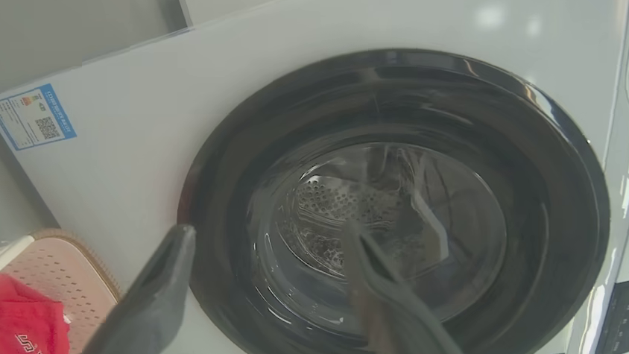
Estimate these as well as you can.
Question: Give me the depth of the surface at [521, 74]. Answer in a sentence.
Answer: The range from the camera to the surface at [521, 74] is 35.7 cm.

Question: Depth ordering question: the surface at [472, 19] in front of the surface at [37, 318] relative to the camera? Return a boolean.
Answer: true

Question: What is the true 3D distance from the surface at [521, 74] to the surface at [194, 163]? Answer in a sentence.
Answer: The real-world distance between the surface at [521, 74] and the surface at [194, 163] is approximately 33.1 cm.

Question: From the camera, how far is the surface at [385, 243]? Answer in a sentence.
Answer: The camera's distance to the surface at [385, 243] comes out to 47.7 cm.

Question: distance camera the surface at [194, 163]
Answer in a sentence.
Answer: The surface at [194, 163] appears at a camera distance of 39.6 cm.

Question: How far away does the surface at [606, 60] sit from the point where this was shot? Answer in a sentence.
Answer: The depth of the surface at [606, 60] is 35.6 cm.

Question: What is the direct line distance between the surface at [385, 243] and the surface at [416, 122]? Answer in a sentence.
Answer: The direct distance between the surface at [385, 243] and the surface at [416, 122] works out to 17.5 cm.

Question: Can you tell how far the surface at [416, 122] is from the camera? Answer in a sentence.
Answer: In camera coordinates, the surface at [416, 122] has a depth of 36.9 cm.

